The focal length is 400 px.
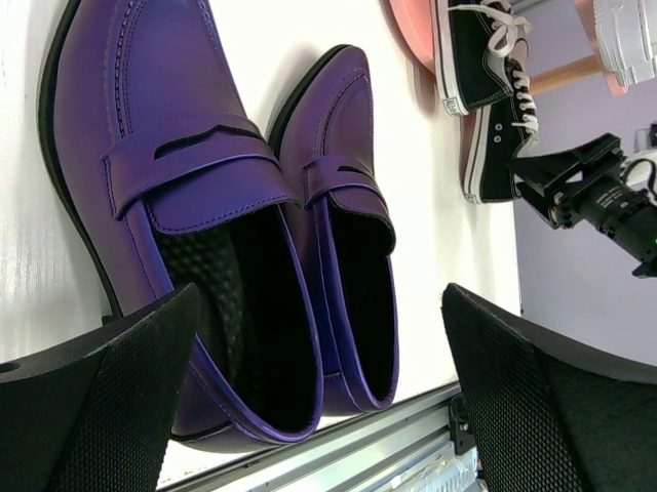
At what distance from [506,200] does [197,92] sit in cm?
49.1

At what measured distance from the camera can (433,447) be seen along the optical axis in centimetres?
46.8

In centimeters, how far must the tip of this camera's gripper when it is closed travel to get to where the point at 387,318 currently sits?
14.7

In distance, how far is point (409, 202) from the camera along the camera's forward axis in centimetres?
47.6

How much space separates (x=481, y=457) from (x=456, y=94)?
0.45 m

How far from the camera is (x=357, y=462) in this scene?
1.214ft

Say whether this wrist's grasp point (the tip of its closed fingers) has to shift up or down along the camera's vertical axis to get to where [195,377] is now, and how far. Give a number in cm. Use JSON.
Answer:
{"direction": "down", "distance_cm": 3.8}

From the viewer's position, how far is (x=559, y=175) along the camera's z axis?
1.592 feet

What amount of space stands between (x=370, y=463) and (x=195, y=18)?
1.275 ft

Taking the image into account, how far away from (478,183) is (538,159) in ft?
0.29

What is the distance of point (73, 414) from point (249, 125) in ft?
0.55

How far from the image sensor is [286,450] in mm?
312

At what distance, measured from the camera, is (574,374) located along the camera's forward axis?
74 mm

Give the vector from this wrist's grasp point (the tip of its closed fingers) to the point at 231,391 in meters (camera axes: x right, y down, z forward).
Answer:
(-0.039, 0.043, 0.022)

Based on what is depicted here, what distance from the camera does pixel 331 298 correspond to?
0.24m

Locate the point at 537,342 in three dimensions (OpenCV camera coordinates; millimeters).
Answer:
(48, 22, 92)

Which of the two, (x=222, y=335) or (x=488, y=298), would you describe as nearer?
(x=222, y=335)

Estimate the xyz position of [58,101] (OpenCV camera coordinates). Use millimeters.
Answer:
(-137, -74, 201)

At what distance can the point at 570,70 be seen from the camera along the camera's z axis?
0.62 m

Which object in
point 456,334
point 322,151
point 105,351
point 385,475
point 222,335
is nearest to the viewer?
point 105,351

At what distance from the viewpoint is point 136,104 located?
194mm

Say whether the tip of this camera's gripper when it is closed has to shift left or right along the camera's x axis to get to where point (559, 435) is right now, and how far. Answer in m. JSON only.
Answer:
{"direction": "right", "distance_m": 0.049}

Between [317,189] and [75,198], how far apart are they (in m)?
0.14

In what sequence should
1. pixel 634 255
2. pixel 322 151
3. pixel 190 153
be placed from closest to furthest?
pixel 190 153 → pixel 322 151 → pixel 634 255

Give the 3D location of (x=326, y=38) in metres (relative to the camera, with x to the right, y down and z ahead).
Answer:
(-0.003, -0.205, 0.391)

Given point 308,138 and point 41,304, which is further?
point 308,138

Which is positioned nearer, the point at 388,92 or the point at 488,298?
the point at 388,92
